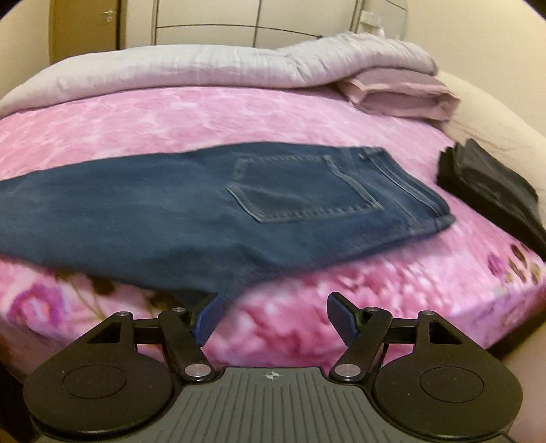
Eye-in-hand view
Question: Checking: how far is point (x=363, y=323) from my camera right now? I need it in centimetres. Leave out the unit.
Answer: 9

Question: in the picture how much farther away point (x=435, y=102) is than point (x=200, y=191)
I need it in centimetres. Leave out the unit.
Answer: 42

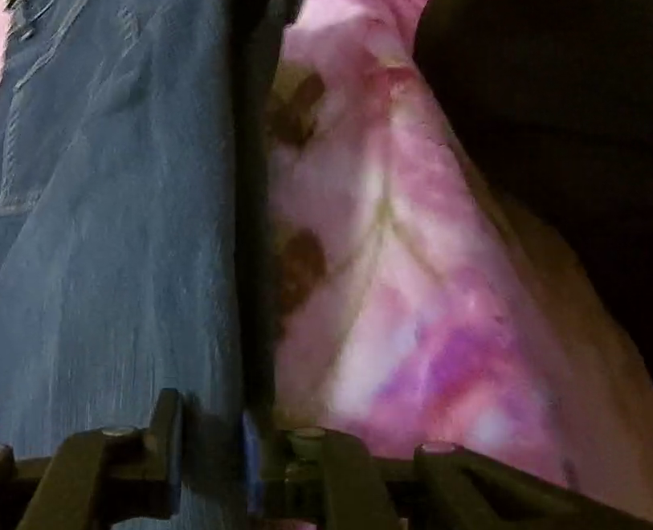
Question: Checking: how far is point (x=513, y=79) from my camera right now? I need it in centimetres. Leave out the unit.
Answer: 26

